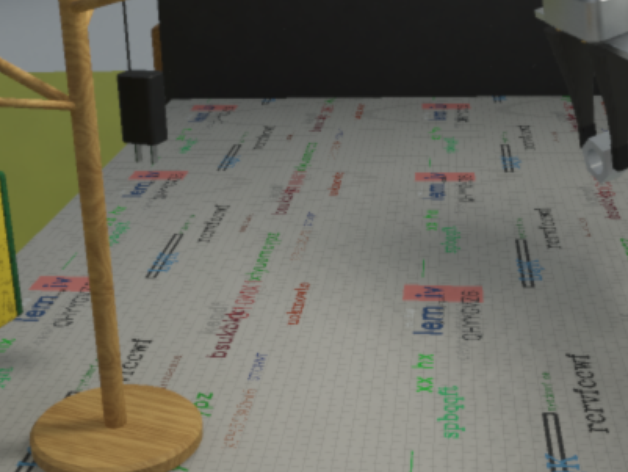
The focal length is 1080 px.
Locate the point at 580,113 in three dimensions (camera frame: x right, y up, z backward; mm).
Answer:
(200, 92, -841)

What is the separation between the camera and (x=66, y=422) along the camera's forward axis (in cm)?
70.1

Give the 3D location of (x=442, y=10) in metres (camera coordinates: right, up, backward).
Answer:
(0.179, 0.316, -1.553)

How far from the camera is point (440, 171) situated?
125.2 cm

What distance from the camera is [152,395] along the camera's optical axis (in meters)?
0.733

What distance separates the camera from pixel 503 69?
5.157ft

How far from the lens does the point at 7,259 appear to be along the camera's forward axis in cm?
67.8

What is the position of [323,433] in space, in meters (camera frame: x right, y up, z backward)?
(0.006, -0.130, -0.711)

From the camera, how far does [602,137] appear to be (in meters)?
0.834

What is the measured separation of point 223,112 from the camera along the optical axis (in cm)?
155.4

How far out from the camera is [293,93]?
1617mm

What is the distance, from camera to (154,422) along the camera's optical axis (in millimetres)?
699
